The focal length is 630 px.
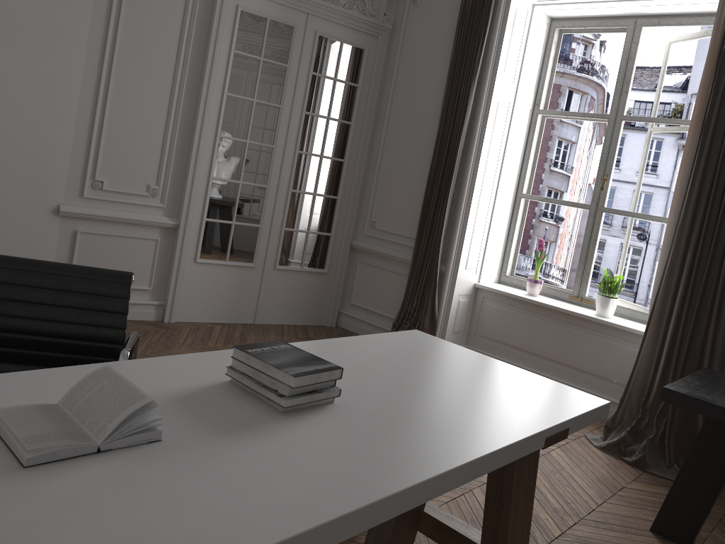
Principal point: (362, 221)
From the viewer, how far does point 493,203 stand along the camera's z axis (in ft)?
17.2

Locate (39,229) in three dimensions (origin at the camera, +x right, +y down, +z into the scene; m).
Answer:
(-2.24, 0.06, 4.34)

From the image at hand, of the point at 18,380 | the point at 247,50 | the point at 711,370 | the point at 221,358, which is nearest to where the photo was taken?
the point at 18,380

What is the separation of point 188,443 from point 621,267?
471 cm

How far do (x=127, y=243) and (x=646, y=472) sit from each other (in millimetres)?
3809

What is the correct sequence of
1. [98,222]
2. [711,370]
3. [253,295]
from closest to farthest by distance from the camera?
[711,370], [98,222], [253,295]

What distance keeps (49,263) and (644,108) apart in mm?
7204

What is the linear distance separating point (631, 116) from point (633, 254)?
10.3 feet

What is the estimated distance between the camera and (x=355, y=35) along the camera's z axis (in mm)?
5407

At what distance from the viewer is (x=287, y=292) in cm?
544

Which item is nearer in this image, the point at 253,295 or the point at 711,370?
the point at 711,370

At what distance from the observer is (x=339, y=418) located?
166 cm

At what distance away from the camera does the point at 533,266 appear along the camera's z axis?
814 centimetres

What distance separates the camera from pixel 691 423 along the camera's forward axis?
3.74 m

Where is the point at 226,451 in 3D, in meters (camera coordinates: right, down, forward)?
(-0.30, 0.50, 1.36)

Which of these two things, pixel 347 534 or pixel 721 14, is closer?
pixel 347 534

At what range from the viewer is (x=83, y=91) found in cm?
439

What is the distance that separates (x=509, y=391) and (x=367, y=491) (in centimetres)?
101

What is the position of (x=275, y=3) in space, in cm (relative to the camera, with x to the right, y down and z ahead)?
(-70, -173, 498)

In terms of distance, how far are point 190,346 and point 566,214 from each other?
5.29m

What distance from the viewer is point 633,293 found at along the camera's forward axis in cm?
751

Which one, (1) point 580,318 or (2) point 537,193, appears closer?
(1) point 580,318

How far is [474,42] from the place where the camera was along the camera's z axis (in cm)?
496
